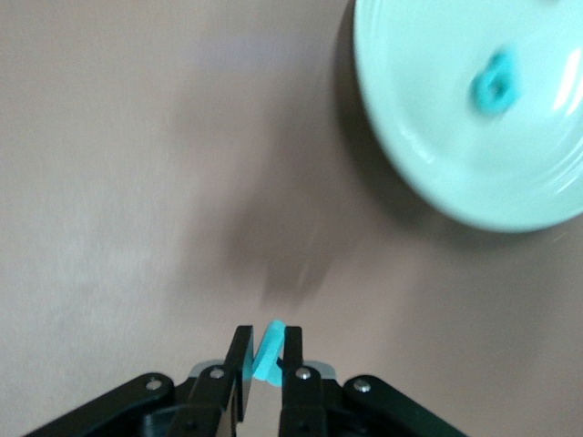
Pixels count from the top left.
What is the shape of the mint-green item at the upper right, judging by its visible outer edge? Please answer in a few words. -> Round, with a curved rim.
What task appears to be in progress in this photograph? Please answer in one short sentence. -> A gripper appears to be moving small blue pieces onto a plate.
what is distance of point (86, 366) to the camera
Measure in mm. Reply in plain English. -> Looks like 191 millimeters.
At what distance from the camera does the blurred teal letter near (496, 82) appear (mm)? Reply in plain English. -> It's roughly 197 millimeters from the lens.
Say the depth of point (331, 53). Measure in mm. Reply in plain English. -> I'd say 187 millimeters.
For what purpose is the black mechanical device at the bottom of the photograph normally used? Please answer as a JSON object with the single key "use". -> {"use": "grasping and holding objects"}
